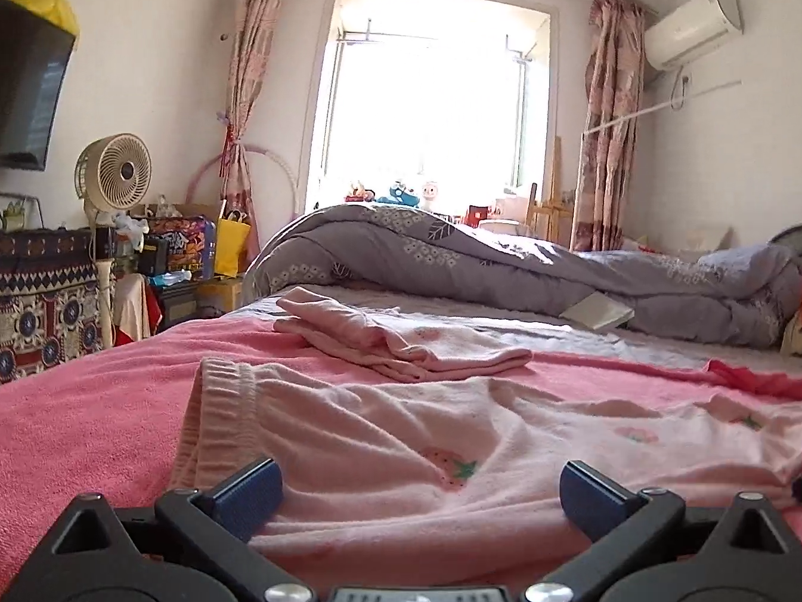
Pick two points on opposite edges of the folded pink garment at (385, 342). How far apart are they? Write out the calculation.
Real size ~ 26.3 cm
Endpoints: (278, 317), (504, 371)
Size in pixels = sqrt((504 - 278)**2 + (371 - 317)**2) = 232 px
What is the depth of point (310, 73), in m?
2.22
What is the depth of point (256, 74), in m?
2.09
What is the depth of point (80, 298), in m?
1.10
